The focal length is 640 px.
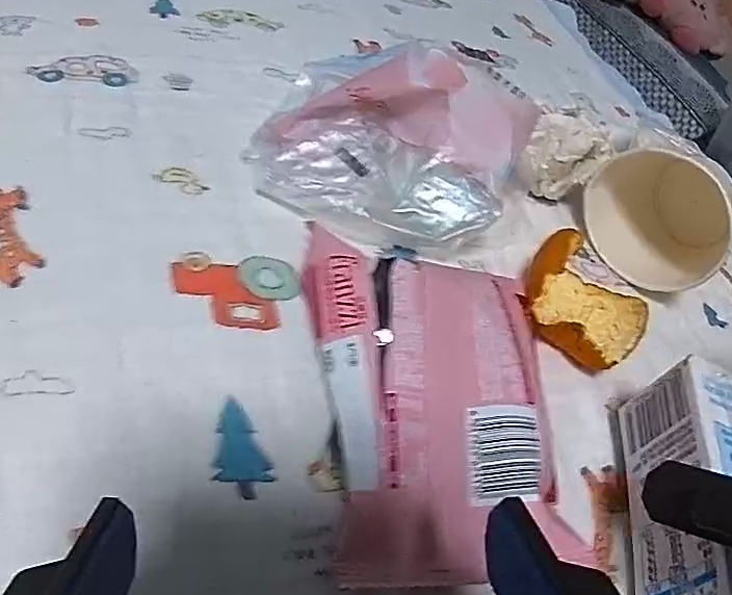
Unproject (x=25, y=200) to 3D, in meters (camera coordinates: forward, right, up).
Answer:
(0.215, -0.127, 0.039)

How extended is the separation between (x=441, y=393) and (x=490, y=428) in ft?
0.059

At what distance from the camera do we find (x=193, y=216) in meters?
0.234

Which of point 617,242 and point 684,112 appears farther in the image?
point 684,112

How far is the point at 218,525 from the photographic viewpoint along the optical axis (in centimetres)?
16.1

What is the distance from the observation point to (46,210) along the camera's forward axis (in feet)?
0.705

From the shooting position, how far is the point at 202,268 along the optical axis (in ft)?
0.716

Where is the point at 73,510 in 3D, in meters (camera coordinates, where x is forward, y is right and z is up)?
(0.150, -0.077, -0.056)

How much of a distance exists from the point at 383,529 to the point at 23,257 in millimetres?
149

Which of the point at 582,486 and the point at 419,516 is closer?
the point at 419,516

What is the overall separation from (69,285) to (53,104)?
11.1cm

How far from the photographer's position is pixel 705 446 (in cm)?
17.8

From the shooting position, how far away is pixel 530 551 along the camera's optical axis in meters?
0.096

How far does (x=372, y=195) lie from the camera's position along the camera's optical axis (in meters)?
0.245

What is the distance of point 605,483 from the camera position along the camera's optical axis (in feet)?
0.695

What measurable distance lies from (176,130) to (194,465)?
0.157m

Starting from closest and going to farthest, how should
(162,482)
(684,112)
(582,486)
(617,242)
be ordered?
(162,482)
(582,486)
(617,242)
(684,112)

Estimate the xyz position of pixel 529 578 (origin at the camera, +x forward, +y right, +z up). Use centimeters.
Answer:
(9.4, 2.7, -4.4)

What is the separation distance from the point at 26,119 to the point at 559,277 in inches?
9.20

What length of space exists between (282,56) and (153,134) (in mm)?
109

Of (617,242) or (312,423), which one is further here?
(617,242)

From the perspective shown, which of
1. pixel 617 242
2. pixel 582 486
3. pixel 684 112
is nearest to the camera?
pixel 582 486

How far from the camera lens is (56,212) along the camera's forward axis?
0.215 m
